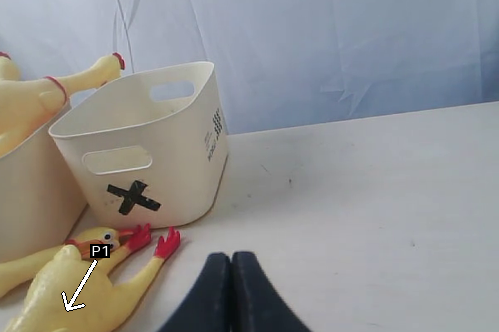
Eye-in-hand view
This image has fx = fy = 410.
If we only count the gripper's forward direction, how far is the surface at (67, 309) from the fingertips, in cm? About 17.4 cm.
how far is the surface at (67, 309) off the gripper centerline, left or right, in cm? Something like 13.0 cm left.
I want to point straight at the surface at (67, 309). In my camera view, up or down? Nudge it down.
